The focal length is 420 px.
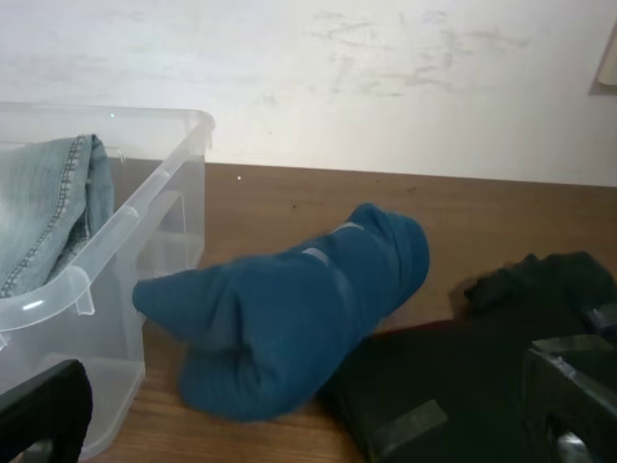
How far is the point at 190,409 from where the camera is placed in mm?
274

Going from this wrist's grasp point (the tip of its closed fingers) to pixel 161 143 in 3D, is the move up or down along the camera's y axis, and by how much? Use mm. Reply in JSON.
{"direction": "up", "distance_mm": 112}

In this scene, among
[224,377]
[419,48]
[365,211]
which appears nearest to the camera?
[224,377]

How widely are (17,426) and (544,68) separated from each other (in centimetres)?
64.5

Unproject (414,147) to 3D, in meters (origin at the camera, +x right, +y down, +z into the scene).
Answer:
(0.152, -0.122, 0.610)

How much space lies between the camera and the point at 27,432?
71mm

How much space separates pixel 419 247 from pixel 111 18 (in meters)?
0.501

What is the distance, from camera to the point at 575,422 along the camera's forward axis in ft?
0.257

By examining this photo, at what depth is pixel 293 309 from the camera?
216 mm

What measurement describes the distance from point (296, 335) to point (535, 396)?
133 millimetres

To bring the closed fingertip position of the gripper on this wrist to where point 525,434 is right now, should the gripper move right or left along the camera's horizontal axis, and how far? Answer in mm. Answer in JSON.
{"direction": "right", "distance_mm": 114}

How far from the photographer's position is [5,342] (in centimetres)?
16.8

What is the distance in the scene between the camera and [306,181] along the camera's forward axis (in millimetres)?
586

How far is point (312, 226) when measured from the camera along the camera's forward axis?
48.4 cm

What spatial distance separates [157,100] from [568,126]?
0.577 m

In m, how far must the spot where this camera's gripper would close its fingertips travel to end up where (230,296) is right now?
0.126

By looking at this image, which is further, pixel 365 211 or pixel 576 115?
pixel 576 115

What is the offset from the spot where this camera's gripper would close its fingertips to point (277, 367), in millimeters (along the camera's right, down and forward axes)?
(-10, 31, 106)

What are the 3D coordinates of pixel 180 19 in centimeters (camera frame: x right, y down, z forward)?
(-16.7, -27.6, 53.2)

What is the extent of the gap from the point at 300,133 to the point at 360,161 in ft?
0.325

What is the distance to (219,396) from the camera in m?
0.239

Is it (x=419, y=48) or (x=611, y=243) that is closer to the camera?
(x=611, y=243)

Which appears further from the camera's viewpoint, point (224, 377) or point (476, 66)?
point (476, 66)

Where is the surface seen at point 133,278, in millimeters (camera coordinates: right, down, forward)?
(-106, 28, 247)

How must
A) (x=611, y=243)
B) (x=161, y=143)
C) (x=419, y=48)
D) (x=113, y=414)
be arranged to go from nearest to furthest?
(x=113, y=414), (x=161, y=143), (x=611, y=243), (x=419, y=48)

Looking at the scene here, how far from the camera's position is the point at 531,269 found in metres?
0.359

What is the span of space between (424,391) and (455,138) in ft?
1.478
